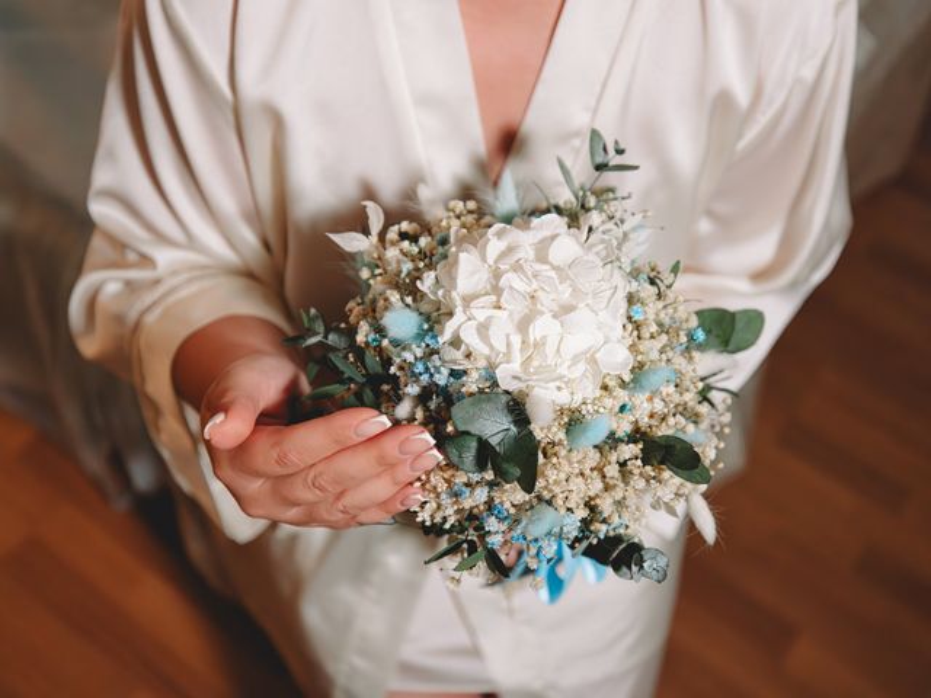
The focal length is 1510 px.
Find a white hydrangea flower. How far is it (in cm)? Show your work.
Pixel: (536, 309)
Opposite edges: (445, 259), (632, 362)
Size in the image = √((632 - 445)² + (362 - 259)²) = 213 px
Actual size ≈ 10.9 cm
Distance from the camera = focal length × actual size / size in the image = 1510 × 10.9 / 213 = 77.3 cm
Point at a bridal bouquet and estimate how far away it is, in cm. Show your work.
Pixel: (538, 375)
Opposite edges: (377, 205), (709, 537)
Size in the image = √((709 - 377)² + (537 - 205)²) = 470 px
Actual size ≈ 25.2 cm
Distance from the camera = focal length × actual size / size in the image = 1510 × 25.2 / 470 = 81.0 cm
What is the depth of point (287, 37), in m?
0.894
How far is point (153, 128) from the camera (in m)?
0.953
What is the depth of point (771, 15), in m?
0.925
